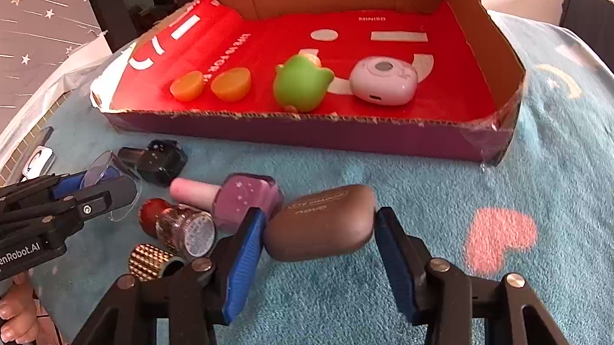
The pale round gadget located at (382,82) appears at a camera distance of 182 millimetres.
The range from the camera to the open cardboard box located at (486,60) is 155 millimetres.
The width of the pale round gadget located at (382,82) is 51 millimetres.
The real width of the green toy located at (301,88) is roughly 42 millimetres.
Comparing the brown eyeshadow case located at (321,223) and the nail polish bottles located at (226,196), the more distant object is the nail polish bottles.
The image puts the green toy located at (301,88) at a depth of 187 millimetres.
